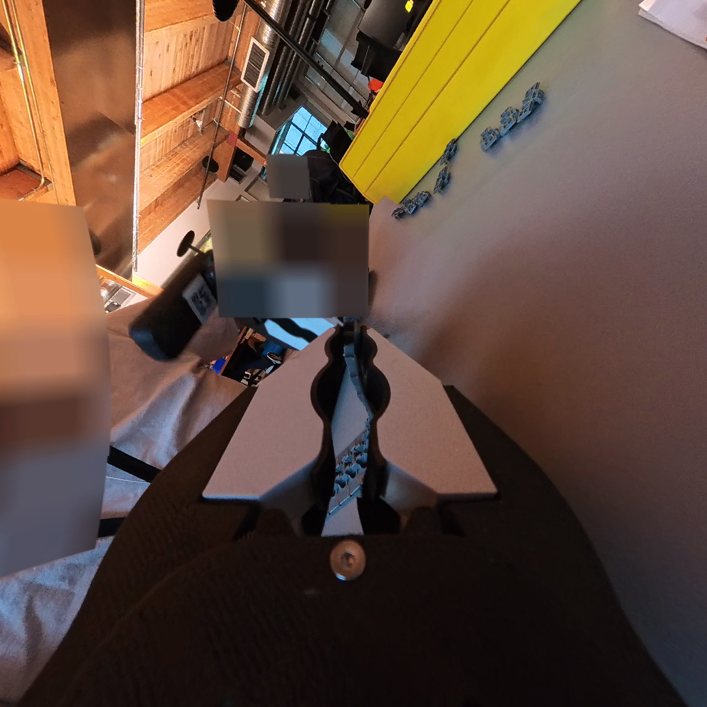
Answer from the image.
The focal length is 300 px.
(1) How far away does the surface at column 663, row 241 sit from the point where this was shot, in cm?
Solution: 10.8 centimetres
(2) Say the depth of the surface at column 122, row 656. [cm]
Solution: 4.1 centimetres
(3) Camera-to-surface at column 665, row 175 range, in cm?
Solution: 11.9 centimetres
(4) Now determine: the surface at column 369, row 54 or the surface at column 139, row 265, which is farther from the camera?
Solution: The surface at column 139, row 265
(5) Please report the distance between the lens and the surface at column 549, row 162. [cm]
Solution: 18.7 centimetres
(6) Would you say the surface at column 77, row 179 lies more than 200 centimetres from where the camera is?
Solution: Yep
